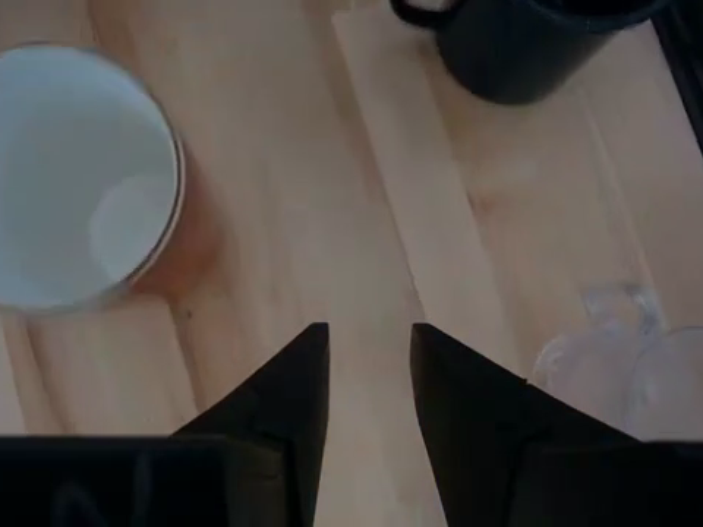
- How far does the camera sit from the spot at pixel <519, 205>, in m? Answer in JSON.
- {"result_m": 0.29}
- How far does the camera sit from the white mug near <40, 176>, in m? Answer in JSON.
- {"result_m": 0.16}
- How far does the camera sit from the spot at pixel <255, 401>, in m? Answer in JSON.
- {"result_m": 0.07}
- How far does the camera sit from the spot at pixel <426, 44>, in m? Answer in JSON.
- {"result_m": 0.29}
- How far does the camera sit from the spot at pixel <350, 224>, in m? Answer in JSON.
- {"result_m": 0.28}
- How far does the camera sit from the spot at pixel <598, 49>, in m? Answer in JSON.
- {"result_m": 0.23}
